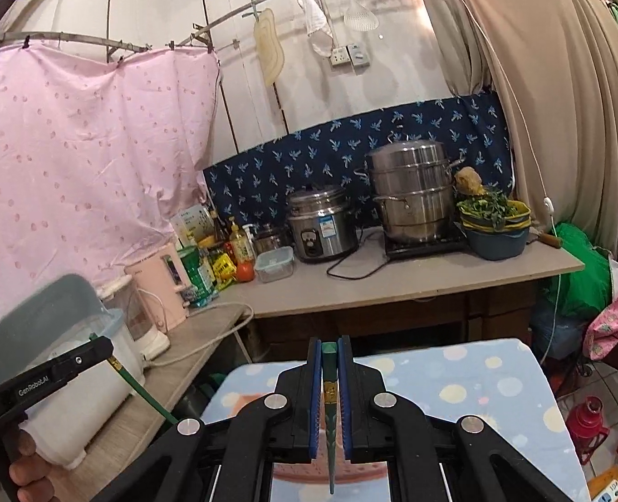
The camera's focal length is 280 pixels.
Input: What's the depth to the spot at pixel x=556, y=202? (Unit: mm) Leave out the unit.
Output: 841
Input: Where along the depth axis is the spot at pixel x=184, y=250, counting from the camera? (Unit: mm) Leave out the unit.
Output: 973
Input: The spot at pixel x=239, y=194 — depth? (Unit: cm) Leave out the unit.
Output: 136.5
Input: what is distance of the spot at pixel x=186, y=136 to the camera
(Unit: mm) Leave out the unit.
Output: 1171
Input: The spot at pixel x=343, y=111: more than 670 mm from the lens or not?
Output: Yes.
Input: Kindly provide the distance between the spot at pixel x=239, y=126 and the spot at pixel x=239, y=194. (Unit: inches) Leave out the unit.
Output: 14.4
